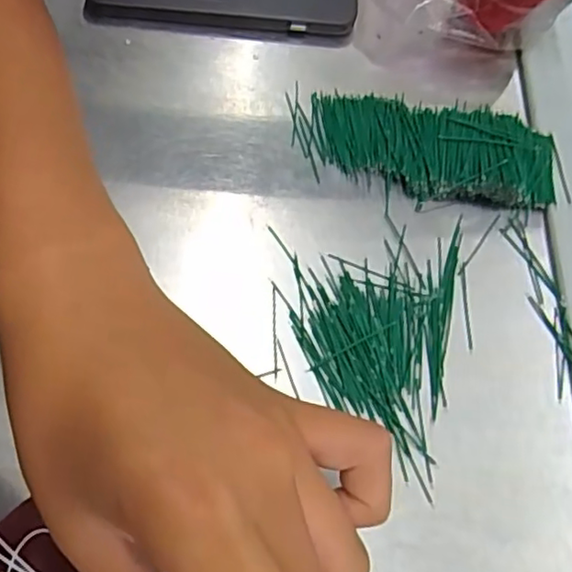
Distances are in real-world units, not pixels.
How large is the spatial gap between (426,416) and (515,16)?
0.763 feet

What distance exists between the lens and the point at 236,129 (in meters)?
0.336

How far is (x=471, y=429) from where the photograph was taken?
29.4cm

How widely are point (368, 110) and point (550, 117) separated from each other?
11.3cm

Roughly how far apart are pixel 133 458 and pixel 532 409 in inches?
8.00

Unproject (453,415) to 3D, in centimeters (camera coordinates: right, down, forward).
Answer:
(7.0, 5.5, 29.5)

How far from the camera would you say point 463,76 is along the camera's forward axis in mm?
414

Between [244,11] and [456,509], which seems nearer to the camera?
[456,509]

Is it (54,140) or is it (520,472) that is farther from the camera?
(520,472)

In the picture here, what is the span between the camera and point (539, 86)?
15.21 inches

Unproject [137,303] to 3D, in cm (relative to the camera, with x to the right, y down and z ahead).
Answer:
(-5.2, 0.5, 20.4)

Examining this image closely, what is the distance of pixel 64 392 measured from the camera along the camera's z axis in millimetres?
176

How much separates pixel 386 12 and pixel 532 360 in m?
0.204

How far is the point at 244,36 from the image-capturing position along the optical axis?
0.366 meters

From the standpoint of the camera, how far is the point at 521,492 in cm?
28.6

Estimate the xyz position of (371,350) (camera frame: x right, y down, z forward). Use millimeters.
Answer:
(36, 28, 295)

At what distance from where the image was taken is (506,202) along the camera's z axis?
1.095ft

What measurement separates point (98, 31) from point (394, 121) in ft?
0.601

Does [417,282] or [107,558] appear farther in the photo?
[417,282]

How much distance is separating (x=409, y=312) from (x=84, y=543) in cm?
18.1

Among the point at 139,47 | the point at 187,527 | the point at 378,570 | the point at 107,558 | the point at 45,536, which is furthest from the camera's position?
the point at 139,47

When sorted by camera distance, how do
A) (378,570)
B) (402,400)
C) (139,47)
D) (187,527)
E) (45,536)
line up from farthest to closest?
(139,47)
(402,400)
(378,570)
(45,536)
(187,527)

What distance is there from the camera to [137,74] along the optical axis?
1.102 ft
